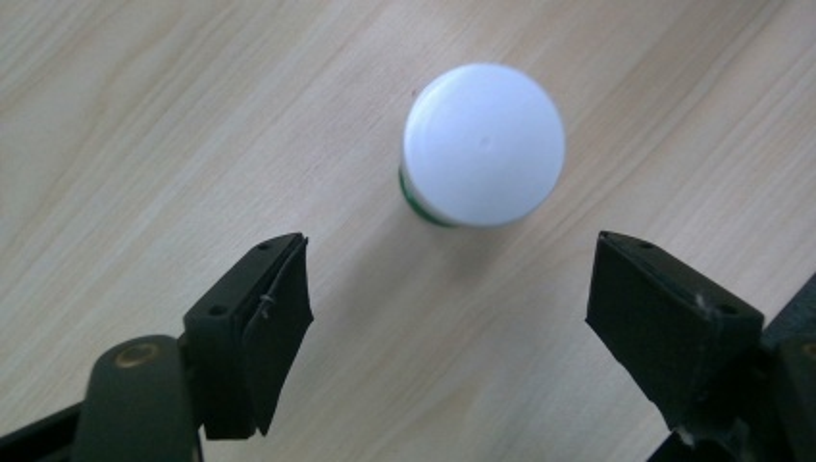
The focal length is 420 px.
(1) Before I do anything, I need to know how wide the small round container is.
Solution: 1.3 in
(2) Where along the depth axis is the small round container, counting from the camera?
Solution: 3.4 in
